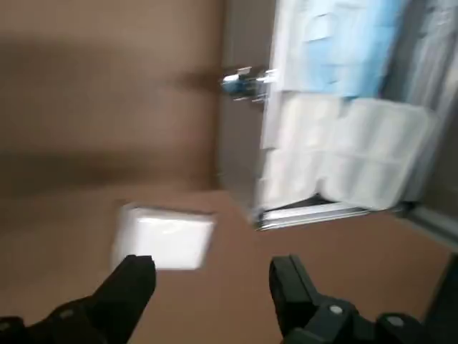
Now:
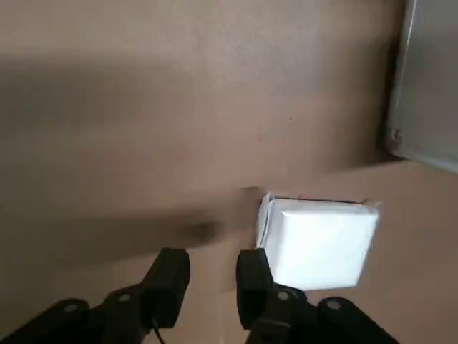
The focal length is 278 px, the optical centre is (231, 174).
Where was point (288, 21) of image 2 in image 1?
[137, 103]
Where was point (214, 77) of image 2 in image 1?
[86, 133]
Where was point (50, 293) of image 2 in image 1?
out of view
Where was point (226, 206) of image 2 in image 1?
[97, 212]
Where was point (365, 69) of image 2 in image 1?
[195, 132]
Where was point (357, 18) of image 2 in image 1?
[186, 103]
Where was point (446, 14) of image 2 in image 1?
[224, 113]
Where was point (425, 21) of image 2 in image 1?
[220, 112]
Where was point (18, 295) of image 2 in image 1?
out of view
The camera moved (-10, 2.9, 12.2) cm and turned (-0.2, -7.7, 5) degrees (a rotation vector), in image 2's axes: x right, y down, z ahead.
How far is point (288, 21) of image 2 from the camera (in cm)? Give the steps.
In image 1: (137, 103)
Lens distortion: small
Corrected for the turn = (137, 103) rotated by (0.2, 7.7, -5) degrees = (171, 111)
Parallax in x = 171 - 288 = -117 px
Pixels from centre = 171 - 231 = -60 px
Depth = (focal length * move right - pixels from centre * move ahead) / parallax = (278 * (-10) - (-60) * 12.2) / (-117) = (-2780 - (-732)) / (-117) = -2048 / (-117) = 17.5 cm
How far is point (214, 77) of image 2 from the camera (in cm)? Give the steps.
In image 1: (86, 133)
Lens distortion: small
Corrected for the turn = (86, 133) rotated by (0.2, 7.7, -5) degrees = (128, 145)
Parallax in x = 128 - 214 = -86 px
Pixels from centre = 128 - 231 = -103 px
Depth = (focal length * move right - pixels from centre * move ahead) / parallax = (278 * (-10) - (-103) * 12.2) / (-86) = (-2780 - (-1256.6)) / (-86) = -1523.4 / (-86) = 17.7 cm
